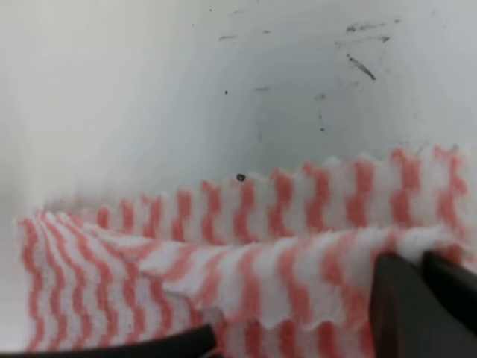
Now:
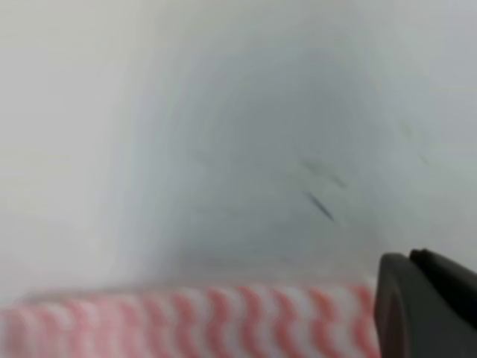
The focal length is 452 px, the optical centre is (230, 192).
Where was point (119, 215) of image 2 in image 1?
[120, 118]
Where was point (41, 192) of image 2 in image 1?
[36, 108]
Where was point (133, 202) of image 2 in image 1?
[133, 101]
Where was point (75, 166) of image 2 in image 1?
[69, 74]
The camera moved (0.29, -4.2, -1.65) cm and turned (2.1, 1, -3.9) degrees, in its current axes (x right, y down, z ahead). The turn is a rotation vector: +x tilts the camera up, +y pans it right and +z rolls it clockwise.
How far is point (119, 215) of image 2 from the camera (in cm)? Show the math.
Same point in image 1: (120, 118)
Lens distortion: small
Without the rotation = (120, 118) rotated by (-2.1, -1, 3.9) degrees = (117, 127)
Shift in y = 127 − 215 = -88 px
Pixels from centre = 127 − 192 = -65 px
Depth = (focal length × move down − pixels from centre × move ahead) ÷ shift = (452 × (-4.2) − (-65) × (-1.65)) ÷ (-88) = (-1898.4 − 107.25) ÷ (-88) = -2005.65 ÷ (-88) = 22.8 cm
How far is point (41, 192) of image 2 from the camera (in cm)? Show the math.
Same point in image 1: (36, 108)
Lens distortion: small
Without the rotation = (36, 108) rotated by (-2.1, -1, 3.9) degrees = (34, 111)
Shift in y = 111 − 192 = -81 px
Pixels from centre = 111 − 192 = -81 px
Depth = (focal length × move down − pixels from centre × move ahead) ÷ shift = (452 × (-4.2) − (-81) × (-1.65)) ÷ (-81) = (-1898.4 − 133.65) ÷ (-81) = -2032.05 ÷ (-81) = 25.1 cm
